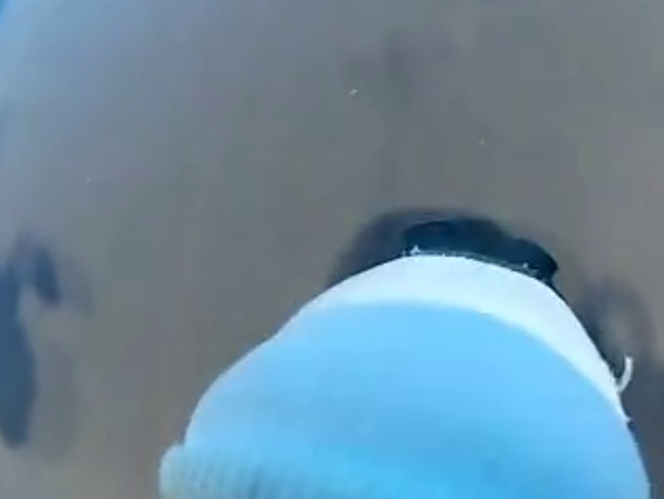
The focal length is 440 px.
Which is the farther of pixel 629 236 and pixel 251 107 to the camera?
pixel 251 107

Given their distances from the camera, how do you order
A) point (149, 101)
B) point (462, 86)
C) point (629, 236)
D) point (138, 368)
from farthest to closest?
point (149, 101), point (138, 368), point (462, 86), point (629, 236)

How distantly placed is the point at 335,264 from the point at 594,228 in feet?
0.294

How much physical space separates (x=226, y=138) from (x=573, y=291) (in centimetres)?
14.7

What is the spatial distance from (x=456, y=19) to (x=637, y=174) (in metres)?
0.094

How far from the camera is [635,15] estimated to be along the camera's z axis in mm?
135

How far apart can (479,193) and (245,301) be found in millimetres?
93

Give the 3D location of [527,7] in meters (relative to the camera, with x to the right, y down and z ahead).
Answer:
(0.072, -0.104, 0.150)

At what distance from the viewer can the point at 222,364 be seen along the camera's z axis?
163 millimetres

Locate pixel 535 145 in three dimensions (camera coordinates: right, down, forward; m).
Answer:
(0.068, -0.039, 0.139)

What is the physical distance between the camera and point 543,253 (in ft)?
0.429

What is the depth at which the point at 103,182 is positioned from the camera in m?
0.204

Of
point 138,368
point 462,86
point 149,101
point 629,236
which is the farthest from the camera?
point 149,101

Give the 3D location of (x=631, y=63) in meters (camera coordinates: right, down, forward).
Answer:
(0.109, -0.079, 0.133)

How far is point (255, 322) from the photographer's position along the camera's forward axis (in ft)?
0.527

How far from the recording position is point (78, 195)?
0.210 metres

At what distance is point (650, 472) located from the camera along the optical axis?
106 millimetres

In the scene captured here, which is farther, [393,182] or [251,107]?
[251,107]

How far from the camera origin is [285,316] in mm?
157

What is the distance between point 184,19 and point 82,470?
0.774 feet

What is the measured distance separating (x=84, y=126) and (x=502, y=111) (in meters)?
0.218

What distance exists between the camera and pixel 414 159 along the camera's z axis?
152mm
